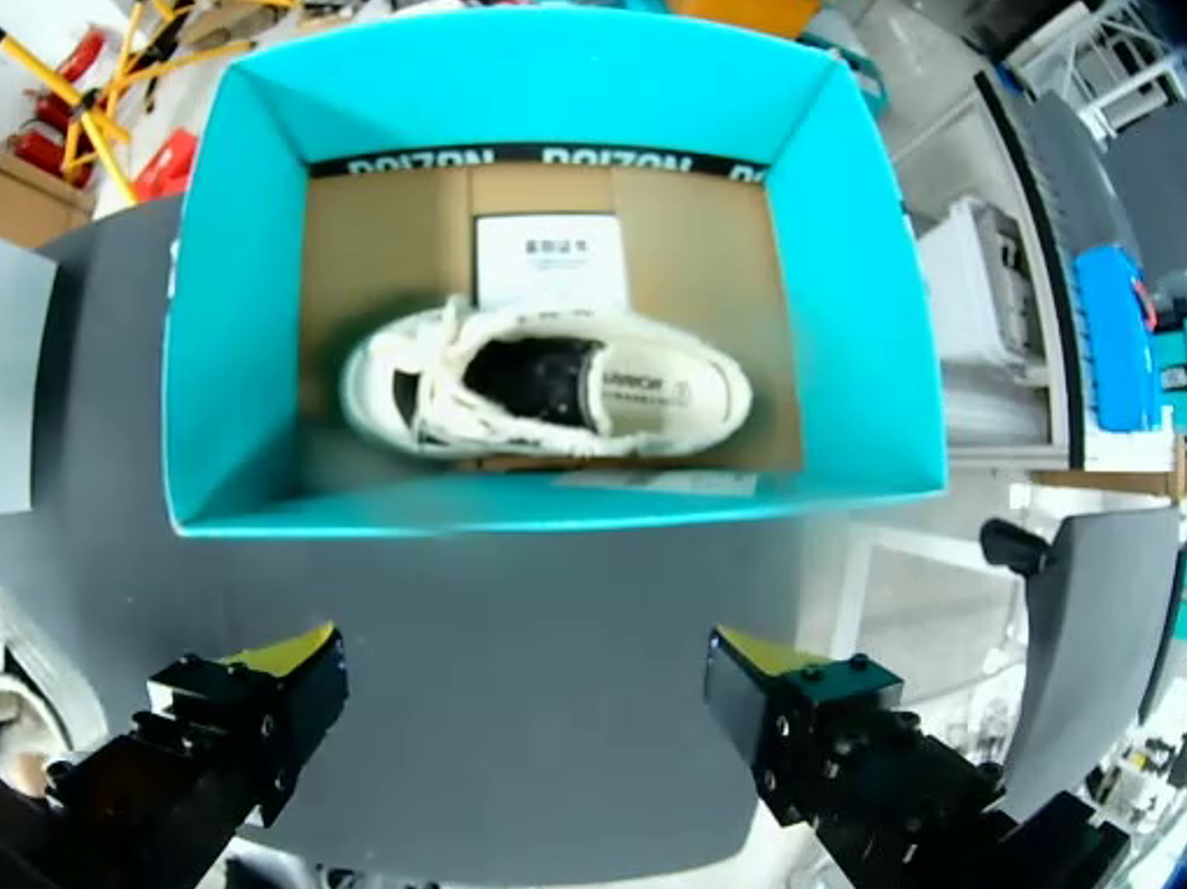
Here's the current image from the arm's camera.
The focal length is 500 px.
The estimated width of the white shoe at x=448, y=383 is 7.8 cm.
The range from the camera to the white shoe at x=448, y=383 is 26.3 cm.
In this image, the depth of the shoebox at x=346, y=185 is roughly 33.5 cm.
